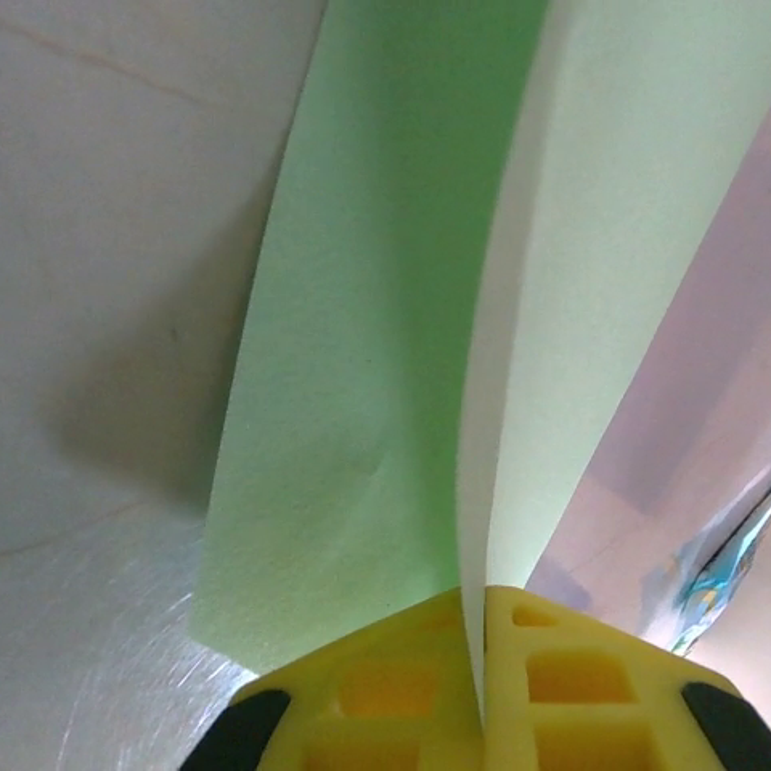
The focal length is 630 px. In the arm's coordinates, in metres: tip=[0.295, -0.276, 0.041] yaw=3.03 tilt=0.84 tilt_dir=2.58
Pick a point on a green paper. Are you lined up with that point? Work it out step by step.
Green paper: pixel (333, 521)
Going straight down, the gripper lands at: (396, 537)
Error right in the image: about -0.010 m
Error up in the image: about 0.014 m
Image right, in the arm's axes = (cos(yaw), sin(yaw)) = (cos(3.03), sin(3.03)) = (-0.994, 0.111)
Image up, in the arm's axes = (-sin(yaw), cos(yaw)) = (-0.111, -0.994)
Move = error right * image right + error up * image up = -0.010 * (-0.994, 0.111) + 0.014 * (-0.111, -0.994) = (0.008, -0.015) m
Target = tip + move = (0.295, -0.276) + (0.008, -0.015) = (0.303, -0.291) m
Distance to move = sqrt(0.008^2 + (-0.015)^2) = 0.017 m
Lined up (within 0.02 m)? 0.017 < 0.02, so yes
